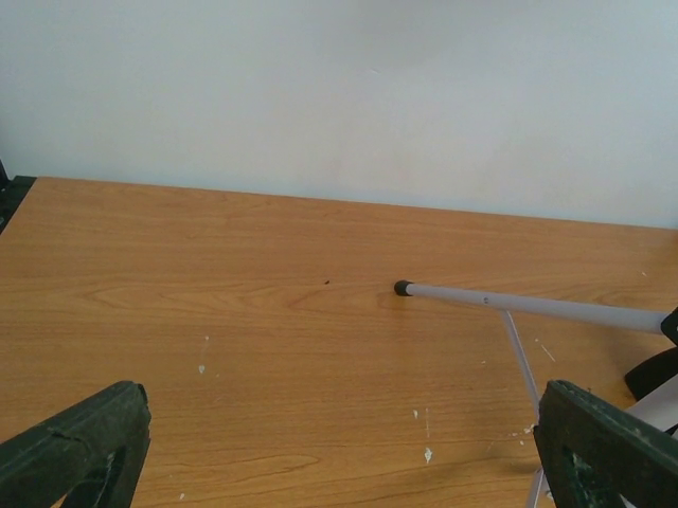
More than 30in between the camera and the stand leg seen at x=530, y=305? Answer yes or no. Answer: no
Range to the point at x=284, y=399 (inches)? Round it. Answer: 15
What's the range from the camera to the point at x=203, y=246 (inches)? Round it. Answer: 20
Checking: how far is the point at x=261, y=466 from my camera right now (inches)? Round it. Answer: 13
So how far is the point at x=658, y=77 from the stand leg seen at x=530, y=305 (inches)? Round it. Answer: 19
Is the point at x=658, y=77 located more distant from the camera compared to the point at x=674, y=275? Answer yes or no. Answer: no
